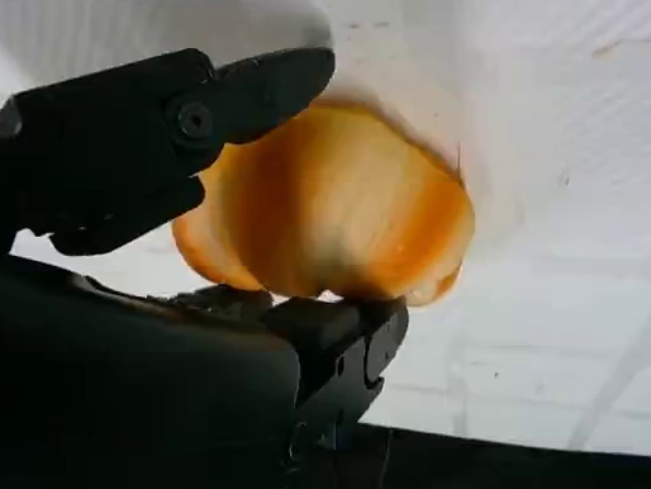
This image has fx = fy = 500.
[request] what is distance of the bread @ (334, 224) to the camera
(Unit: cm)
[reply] 13.5 centimeters
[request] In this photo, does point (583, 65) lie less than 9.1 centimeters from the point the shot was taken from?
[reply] nope
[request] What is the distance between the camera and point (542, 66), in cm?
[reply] 12.0 centimeters
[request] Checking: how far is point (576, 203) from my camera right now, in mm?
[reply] 158 millimeters
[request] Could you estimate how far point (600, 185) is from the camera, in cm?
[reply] 15.0 centimeters
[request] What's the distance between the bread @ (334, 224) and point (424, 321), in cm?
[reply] 13.6 centimeters
